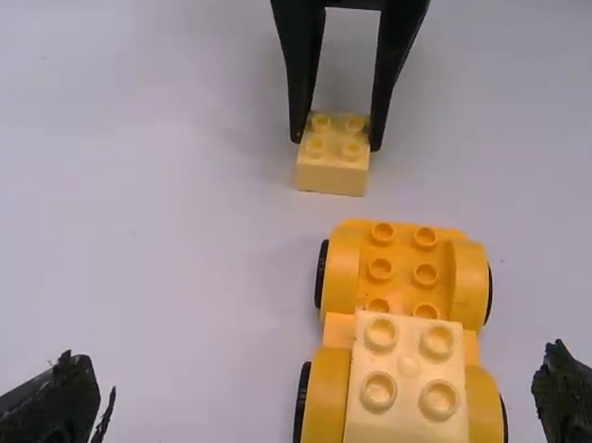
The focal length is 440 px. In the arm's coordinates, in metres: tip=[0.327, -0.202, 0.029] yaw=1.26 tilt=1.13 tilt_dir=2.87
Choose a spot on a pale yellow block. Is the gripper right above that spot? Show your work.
Pale yellow block: at (406, 407)
Spot straight below the gripper: (319, 424)
Offset right in the image ≈ 0.024 m
Offset up in the image ≈ 0.001 m
Image right, in the arm's axes = (cos(yaw), sin(yaw)) = (cos(1.26), sin(1.26)) = (0.306, 0.952)
Image up, in the arm's axes = (-sin(yaw), cos(yaw)) = (-0.952, 0.306)
Move = offset right · image right + offset up · image up = 0.024 · (0.306, 0.952) + 0.001 · (-0.952, 0.306) = (0.006, 0.023) m
Goal = tip + move = (0.327, -0.202) + (0.006, 0.023) = (0.333, -0.179) m
Distance to move = √(0.006² + 0.023²) = 0.024 m
Lined up (within 0.02 m)? 0.024 ≥ 0.02, so no
